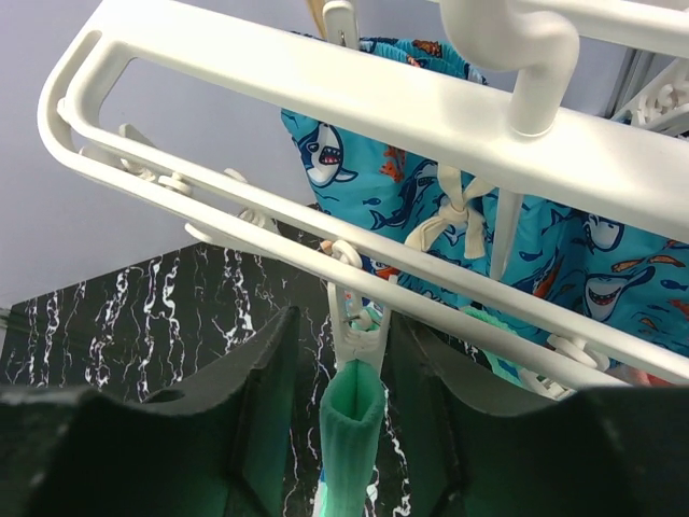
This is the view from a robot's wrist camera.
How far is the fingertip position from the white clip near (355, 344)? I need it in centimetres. 1.0
